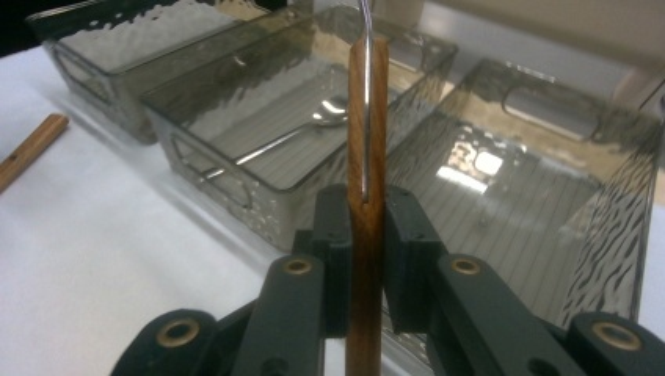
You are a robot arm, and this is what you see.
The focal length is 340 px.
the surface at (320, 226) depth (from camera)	0.081m.
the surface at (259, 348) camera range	0.049m.
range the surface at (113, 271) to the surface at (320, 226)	0.230m.
